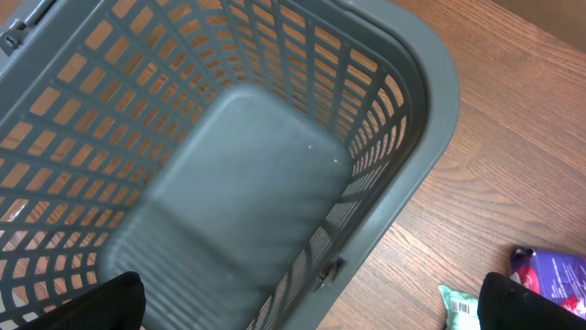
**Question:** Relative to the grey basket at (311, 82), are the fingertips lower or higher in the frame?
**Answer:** Lower.

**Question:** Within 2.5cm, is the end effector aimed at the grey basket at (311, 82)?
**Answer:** Yes.

